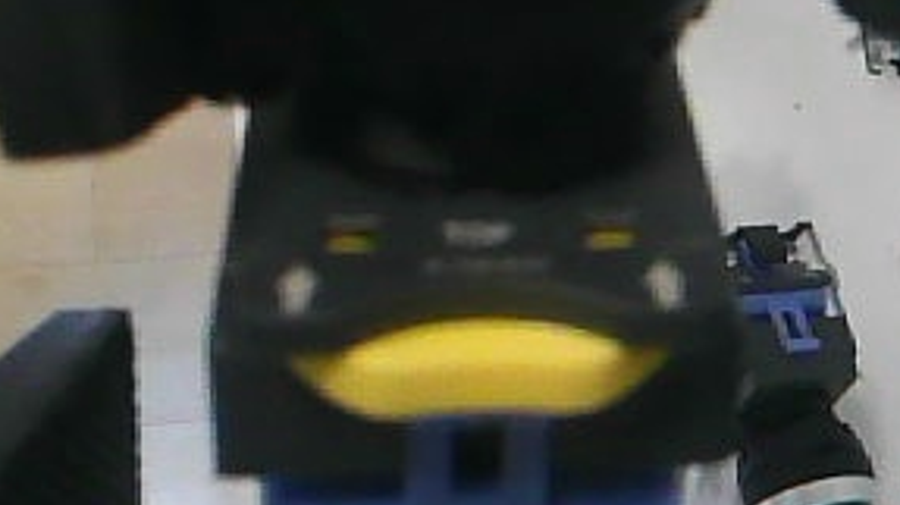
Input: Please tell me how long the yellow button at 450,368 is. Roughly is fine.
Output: 2cm
